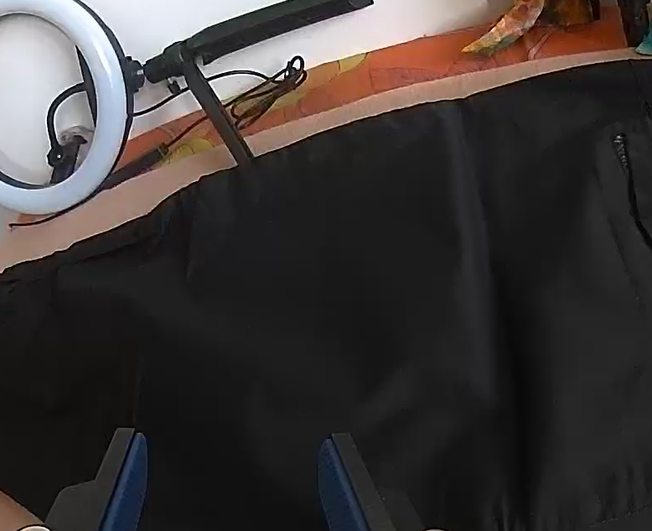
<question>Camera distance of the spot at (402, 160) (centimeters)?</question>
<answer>~29.1 cm</answer>
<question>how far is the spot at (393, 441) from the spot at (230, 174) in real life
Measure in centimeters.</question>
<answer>~22.0 cm</answer>
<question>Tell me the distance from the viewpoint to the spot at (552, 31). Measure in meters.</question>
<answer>~0.340 m</answer>
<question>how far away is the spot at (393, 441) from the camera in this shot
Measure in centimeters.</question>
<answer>~19.2 cm</answer>
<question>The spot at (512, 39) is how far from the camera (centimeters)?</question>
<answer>~34.4 cm</answer>
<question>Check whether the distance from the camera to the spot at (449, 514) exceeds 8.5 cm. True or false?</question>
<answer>True</answer>
